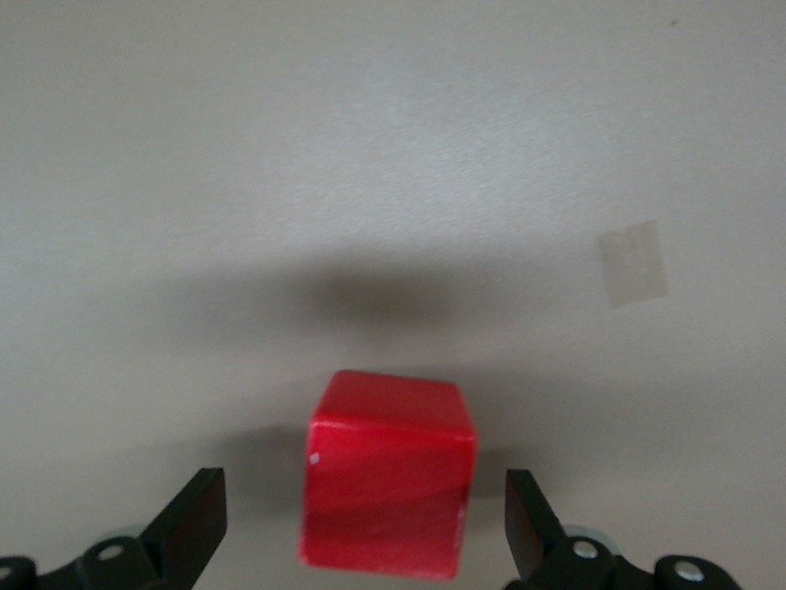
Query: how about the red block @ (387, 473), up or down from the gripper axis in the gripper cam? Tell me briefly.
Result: Looks like up.
